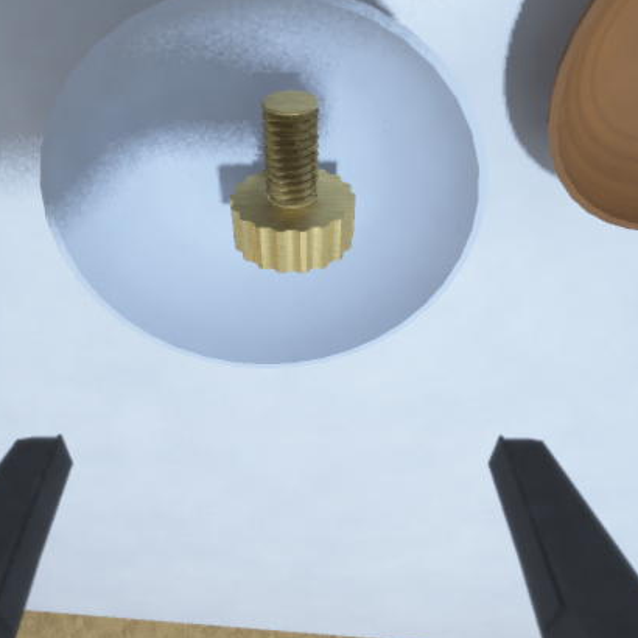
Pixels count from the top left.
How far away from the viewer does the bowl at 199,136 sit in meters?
0.215m
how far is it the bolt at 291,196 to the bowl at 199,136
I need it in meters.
0.050m
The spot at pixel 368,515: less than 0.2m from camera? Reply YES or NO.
NO
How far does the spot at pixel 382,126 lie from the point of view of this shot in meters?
0.212m
